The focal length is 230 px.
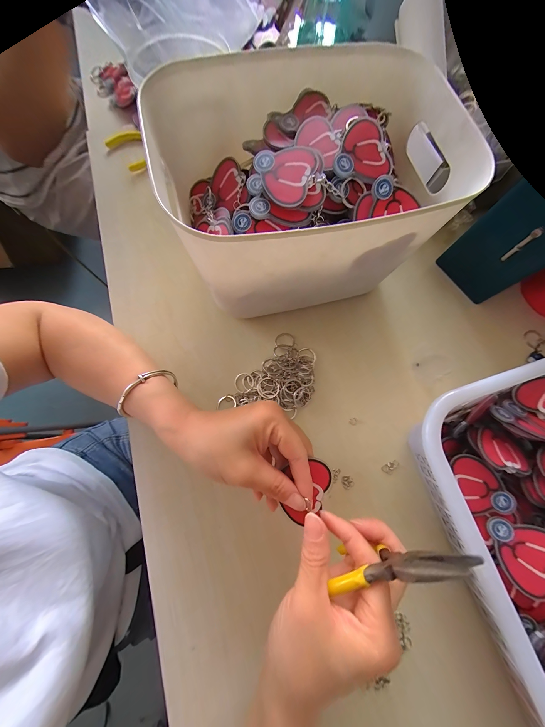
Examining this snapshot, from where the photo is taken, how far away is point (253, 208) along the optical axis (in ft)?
0.646

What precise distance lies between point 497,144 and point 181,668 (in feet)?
2.149

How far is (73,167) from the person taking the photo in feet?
1.722

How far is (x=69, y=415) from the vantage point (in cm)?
50.9

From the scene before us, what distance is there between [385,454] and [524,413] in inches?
5.21

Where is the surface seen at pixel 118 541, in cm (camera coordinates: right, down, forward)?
(-21.4, 24.8, 31.9)

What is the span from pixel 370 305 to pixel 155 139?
0.267 meters

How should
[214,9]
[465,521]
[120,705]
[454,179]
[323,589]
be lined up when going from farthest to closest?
1. [120,705]
2. [214,9]
3. [454,179]
4. [465,521]
5. [323,589]

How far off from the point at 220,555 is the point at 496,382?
0.304 metres

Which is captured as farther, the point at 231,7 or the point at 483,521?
the point at 231,7

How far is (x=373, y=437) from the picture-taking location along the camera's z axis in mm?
266

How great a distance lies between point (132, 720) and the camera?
0.715 metres

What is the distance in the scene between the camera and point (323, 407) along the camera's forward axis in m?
0.274

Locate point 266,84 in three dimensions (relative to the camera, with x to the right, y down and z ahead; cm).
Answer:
(-0.5, -24.7, 20.3)

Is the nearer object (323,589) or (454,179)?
(323,589)

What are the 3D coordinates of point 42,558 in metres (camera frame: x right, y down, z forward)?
(-0.182, 0.155, 0.182)

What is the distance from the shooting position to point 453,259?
0.308 metres

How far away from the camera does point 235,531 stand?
23.2 cm

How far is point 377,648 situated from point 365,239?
25.7cm

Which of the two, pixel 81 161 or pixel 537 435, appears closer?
pixel 537 435

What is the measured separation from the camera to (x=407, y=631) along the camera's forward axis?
219 mm

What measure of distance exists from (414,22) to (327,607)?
578 mm

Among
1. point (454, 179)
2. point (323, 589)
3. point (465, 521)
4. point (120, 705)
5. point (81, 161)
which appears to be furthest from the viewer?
point (120, 705)
